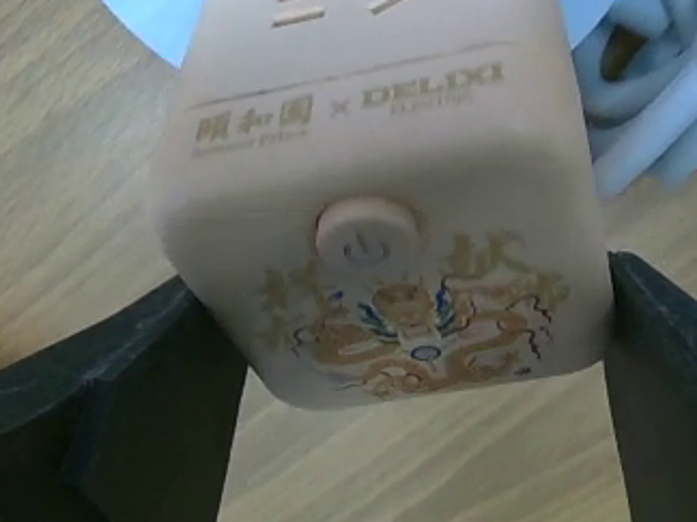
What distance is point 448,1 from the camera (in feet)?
0.36

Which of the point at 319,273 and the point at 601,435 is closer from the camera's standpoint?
the point at 319,273

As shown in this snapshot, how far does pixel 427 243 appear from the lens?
4.17 inches

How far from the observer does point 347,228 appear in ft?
0.34

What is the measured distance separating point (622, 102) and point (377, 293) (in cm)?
7.7

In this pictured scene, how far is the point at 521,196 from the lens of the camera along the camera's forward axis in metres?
0.10

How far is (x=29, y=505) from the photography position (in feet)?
0.26

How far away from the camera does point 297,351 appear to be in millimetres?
124

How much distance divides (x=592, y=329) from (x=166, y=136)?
64mm

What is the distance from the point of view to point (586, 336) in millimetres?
119

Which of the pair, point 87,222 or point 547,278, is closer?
point 547,278

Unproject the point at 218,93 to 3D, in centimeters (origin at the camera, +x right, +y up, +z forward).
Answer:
(-1.7, 2.2, 11.2)

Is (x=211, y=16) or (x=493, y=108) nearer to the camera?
(x=493, y=108)

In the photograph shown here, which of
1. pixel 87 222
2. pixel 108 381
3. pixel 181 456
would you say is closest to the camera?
pixel 108 381

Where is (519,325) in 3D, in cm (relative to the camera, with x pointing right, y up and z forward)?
(2.4, -0.9, 11.7)

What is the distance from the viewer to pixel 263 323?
0.12 meters

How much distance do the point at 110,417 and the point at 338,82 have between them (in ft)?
0.15

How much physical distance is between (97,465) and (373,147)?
4.4 cm

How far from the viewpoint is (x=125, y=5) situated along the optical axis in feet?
0.47

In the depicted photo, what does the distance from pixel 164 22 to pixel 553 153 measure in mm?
78

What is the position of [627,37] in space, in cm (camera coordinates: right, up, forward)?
(6.1, 4.9, 17.5)

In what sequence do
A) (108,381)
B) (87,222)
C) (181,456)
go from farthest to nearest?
(87,222) > (181,456) > (108,381)

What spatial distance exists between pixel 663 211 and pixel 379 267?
11.5cm
